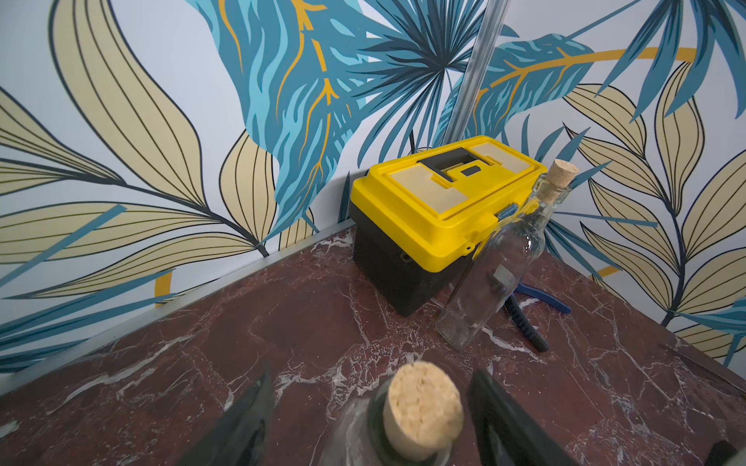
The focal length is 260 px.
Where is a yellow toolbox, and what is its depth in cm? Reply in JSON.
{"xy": [428, 201], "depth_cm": 33.6}
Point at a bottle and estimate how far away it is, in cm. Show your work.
Location: (495, 270)
Endpoints: (446, 339), (572, 164)
Size in the image = √((572 − 446)² + (339 − 164)²) = 216 px
Physical size ≈ 26.8 cm
Distance from the camera = focal length × physical size / size in the image = 260 × 26.8 / 216 = 32.3 cm
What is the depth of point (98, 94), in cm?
23.9
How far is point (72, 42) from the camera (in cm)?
21.4
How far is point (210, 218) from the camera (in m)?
0.374
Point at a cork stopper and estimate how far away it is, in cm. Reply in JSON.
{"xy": [563, 172], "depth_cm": 23.7}
